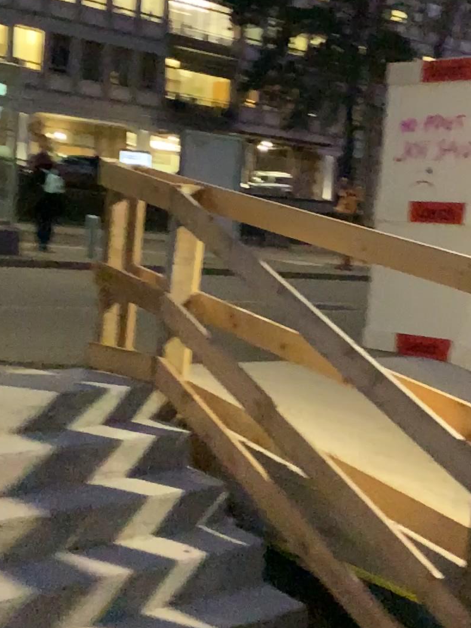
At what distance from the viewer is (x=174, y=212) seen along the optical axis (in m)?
4.37

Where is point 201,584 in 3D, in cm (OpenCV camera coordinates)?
(-13, 106, 380)

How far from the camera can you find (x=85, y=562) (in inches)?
141

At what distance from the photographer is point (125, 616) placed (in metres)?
3.48

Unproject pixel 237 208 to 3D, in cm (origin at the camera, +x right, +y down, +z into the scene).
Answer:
(1, -47, 423)

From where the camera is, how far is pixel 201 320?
435cm

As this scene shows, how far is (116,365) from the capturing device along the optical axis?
473 cm

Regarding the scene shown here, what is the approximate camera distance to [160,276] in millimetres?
4650

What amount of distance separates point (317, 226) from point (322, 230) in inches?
2.1

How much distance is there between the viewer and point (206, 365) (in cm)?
432

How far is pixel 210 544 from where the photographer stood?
392 centimetres

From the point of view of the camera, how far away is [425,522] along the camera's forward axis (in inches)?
141

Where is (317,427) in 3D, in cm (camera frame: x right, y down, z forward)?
(33, 46, 384)
